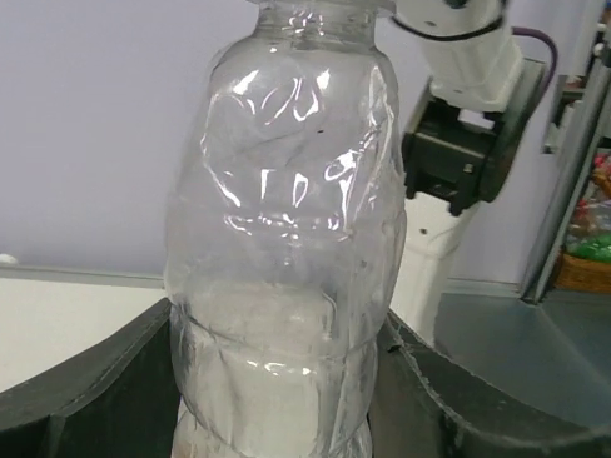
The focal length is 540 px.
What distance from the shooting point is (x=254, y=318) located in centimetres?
10.3

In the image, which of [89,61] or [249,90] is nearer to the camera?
[249,90]

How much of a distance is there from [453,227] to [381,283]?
410mm

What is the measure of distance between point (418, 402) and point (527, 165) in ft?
2.638

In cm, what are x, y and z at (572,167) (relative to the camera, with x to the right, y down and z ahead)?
(37.4, -8.6, 76.6)

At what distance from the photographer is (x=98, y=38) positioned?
0.748m

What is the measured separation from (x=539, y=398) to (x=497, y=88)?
1.614ft

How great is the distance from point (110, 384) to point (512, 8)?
29.65 inches

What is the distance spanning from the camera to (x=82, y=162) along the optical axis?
2.812 ft

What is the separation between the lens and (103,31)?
74.3cm

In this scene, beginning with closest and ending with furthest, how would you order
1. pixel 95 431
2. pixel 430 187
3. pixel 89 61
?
1. pixel 95 431
2. pixel 430 187
3. pixel 89 61

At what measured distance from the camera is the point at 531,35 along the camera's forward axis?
0.649 metres

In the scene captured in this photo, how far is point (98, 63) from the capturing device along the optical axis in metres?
0.767

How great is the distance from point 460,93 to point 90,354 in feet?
1.303

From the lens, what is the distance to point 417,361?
9.8cm

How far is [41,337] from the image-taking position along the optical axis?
0.797 metres

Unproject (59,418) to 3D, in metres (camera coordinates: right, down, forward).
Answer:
(-0.032, 0.025, 0.069)

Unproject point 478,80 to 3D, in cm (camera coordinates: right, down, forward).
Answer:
(12.9, -11.0, 41.0)

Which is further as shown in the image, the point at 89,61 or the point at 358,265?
the point at 89,61

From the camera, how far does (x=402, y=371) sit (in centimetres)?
9.6

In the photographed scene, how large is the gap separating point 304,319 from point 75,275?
3.030ft

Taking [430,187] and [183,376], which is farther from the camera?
[430,187]

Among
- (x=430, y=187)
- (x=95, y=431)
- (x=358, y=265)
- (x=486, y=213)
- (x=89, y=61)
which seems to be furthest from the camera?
(x=486, y=213)
